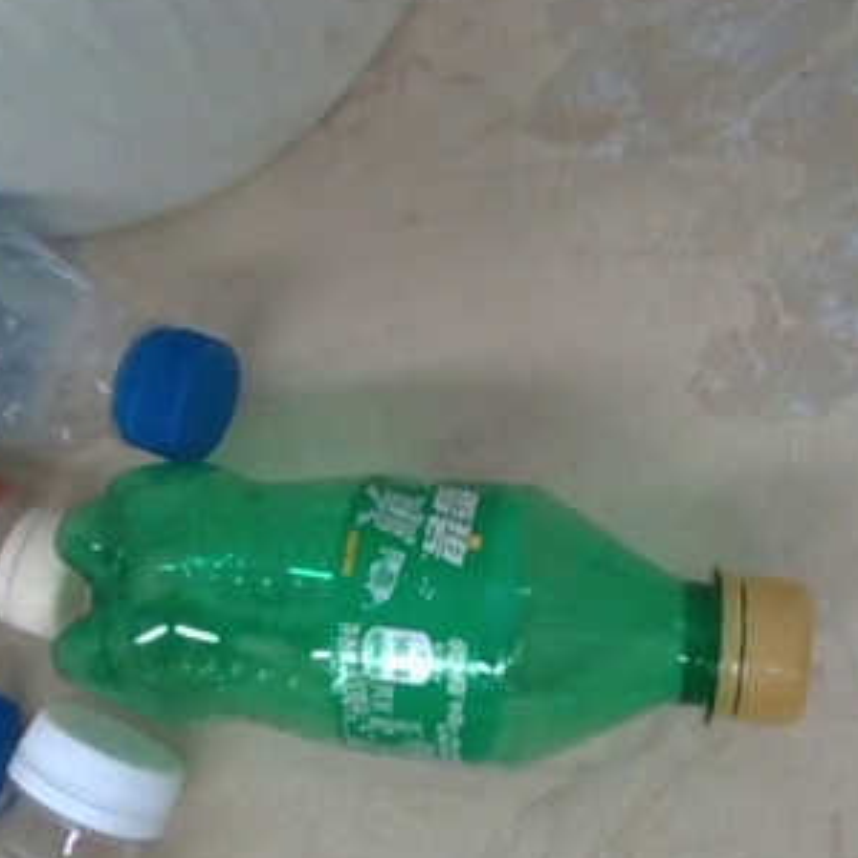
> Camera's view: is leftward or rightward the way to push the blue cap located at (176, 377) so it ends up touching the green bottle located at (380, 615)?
rightward
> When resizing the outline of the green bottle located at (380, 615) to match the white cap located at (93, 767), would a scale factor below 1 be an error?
no
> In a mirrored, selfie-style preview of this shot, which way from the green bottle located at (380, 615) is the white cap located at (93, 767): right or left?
right
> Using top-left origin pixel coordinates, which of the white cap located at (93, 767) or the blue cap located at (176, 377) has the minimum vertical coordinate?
the blue cap
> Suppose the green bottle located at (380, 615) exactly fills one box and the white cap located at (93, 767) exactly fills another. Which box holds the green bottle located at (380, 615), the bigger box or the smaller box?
the bigger box
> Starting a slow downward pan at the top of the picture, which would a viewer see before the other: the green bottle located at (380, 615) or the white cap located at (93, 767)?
the green bottle
